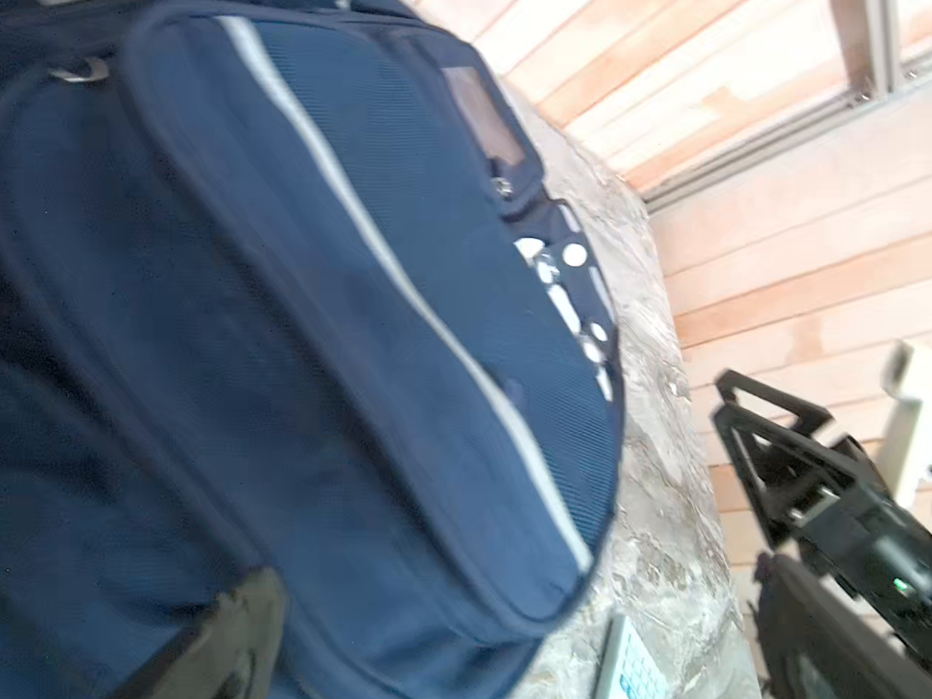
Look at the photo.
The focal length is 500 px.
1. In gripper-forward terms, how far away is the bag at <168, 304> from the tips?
56mm.
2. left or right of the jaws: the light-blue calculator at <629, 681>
Right.
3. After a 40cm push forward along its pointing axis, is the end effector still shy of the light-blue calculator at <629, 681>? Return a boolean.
False
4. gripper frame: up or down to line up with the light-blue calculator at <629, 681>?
Down.
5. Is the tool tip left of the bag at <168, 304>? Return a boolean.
False
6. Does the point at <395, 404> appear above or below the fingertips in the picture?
Above.
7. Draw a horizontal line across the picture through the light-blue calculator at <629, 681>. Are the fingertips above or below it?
Above.
